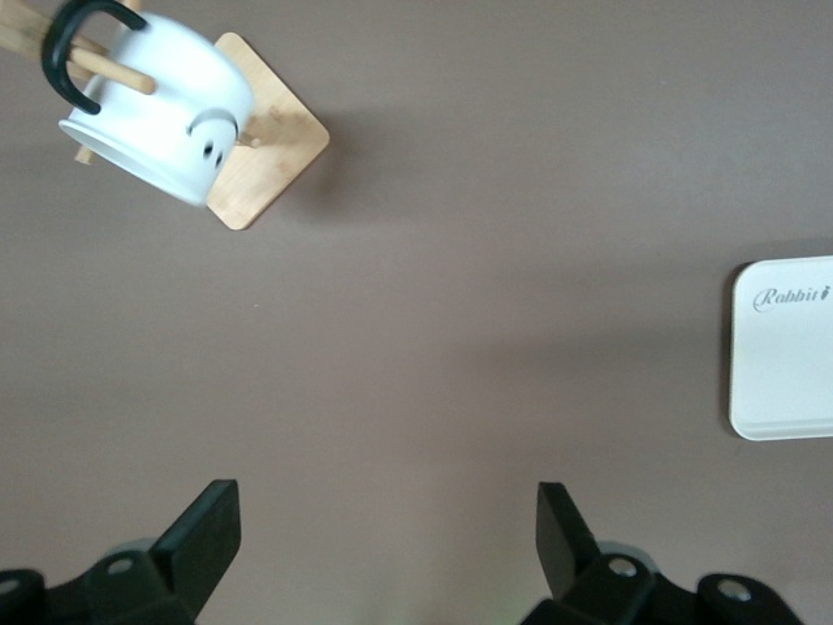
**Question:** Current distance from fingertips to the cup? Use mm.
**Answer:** 264

